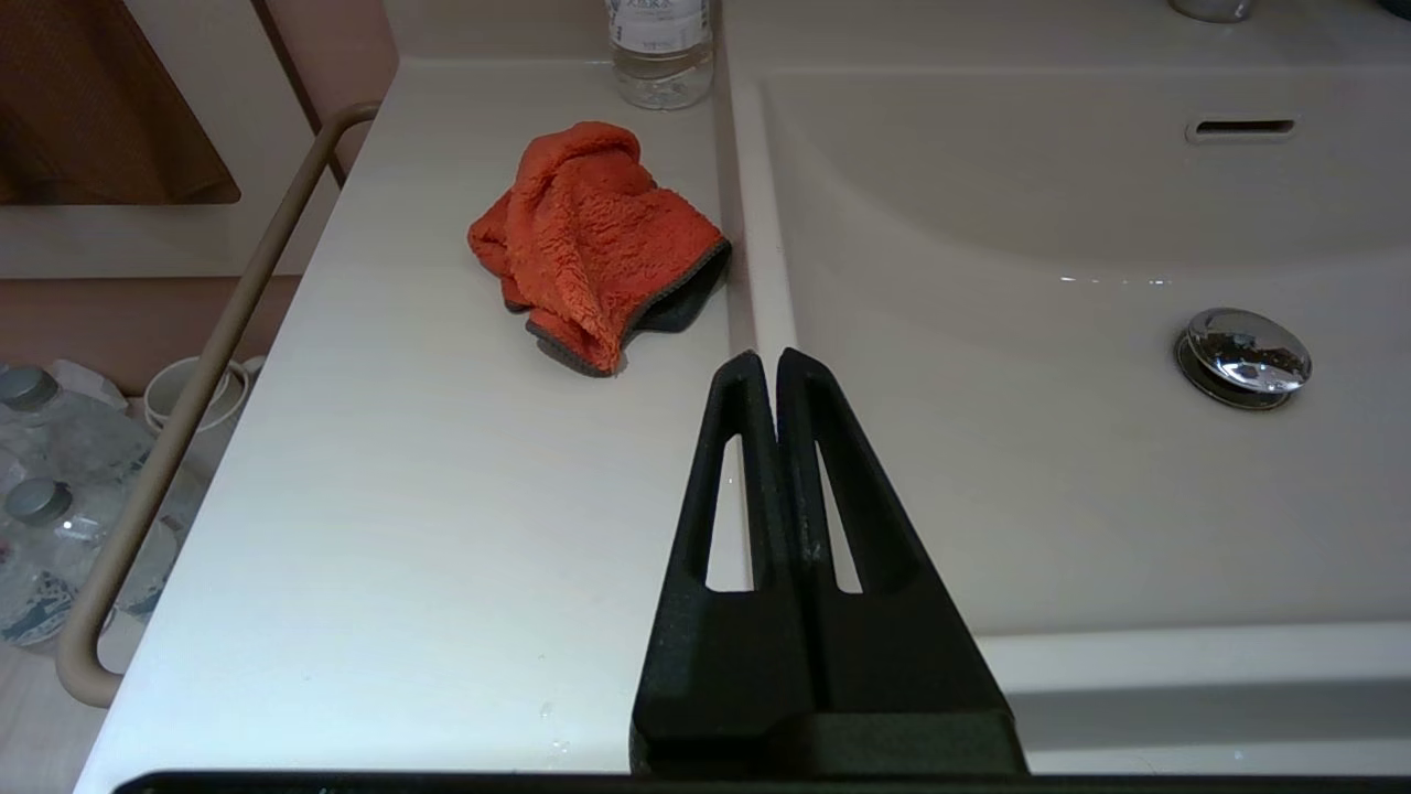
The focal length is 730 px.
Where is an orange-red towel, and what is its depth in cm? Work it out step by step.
Location: (589, 237)
Edge pixels: (518, 165), (668, 332)
Apparent size = √((668 − 518)² + (332 − 165)²) = 224 px
True size ≈ 10.2 cm
Distance from the camera = focal length × true size / apparent size = 730 × 10.2 / 224 = 33.2 cm
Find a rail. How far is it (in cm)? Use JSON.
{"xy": [176, 441], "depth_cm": 35.5}
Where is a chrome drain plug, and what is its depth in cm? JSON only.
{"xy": [1243, 354], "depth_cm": 41.6}
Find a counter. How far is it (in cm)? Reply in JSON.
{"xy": [442, 497], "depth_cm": 29.4}
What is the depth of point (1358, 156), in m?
0.433
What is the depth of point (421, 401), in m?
0.323
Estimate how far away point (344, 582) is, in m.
0.270
